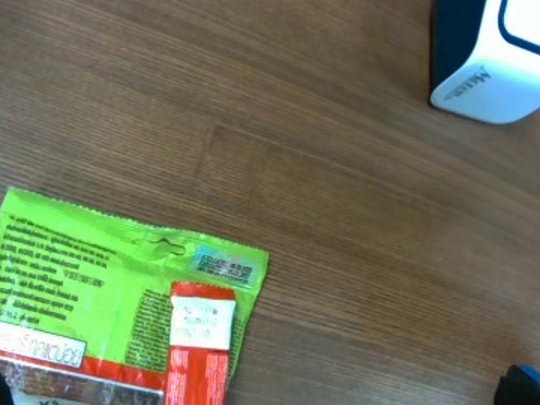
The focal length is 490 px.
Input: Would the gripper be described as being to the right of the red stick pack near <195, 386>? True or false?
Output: true
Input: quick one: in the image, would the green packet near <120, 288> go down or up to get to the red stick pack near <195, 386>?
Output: down
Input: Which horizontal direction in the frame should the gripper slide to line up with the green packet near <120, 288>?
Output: left
